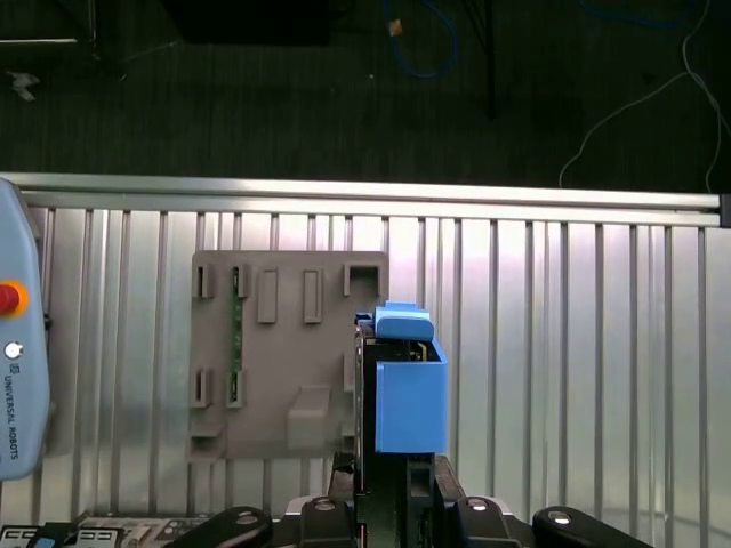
The camera is separated from the spot at pixel [690, 89] by 1.4 metres.
A string stretched from the spot at pixel [1, 147] to the spot at pixel [55, 316] would measure 1.2 metres.
The distance separating the spot at pixel [690, 89] and the spot at pixel [339, 62] is roughly 1.1 metres.
The z-distance from the camera to the spot at pixel [339, 347] is 0.5 metres.
In the comparison between the spot at pixel [695, 123] and the spot at pixel [55, 316], the closer to the camera is the spot at pixel [55, 316].
The spot at pixel [1, 147] lies at roughly 1.3 metres from the camera.
